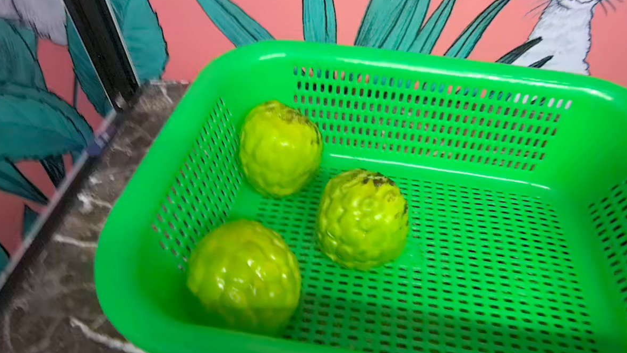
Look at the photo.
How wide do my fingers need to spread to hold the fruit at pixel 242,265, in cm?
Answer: Something like 7.1 cm.
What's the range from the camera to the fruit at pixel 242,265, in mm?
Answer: About 209 mm.
